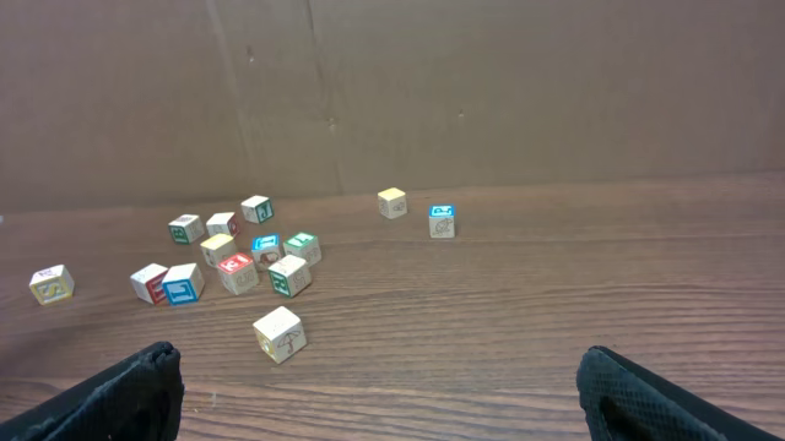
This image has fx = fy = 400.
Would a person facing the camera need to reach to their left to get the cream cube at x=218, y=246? no
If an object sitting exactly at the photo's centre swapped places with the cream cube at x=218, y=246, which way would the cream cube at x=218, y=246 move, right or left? right
